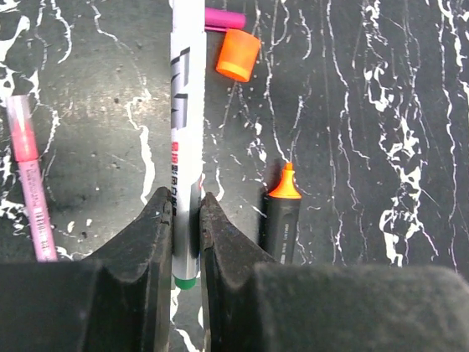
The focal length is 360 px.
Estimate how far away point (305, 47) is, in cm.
29.7
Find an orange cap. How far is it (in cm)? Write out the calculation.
Pixel: (241, 44)
Opposite edges: (231, 77), (245, 33)
Size in the image = √((245 - 231)² + (77 - 33)²) = 46 px
True size ≈ 3.3 cm
Distance = focal length × true size / size in the image = 360 × 3.3 / 46 = 25.8 cm
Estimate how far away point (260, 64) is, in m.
0.282
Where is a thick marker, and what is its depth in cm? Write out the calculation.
Pixel: (283, 197)
Opposite edges: (267, 210), (297, 214)
Size in the image = √((297 - 267)² + (214 - 210)²) = 30 px
True size ≈ 2.4 cm
Distance = focal length × true size / size in the image = 360 × 2.4 / 30 = 28.8 cm
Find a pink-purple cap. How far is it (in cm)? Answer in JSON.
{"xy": [221, 20], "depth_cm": 25.7}
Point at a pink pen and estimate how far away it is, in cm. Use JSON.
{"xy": [17, 102], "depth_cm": 21.3}
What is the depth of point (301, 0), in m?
0.295
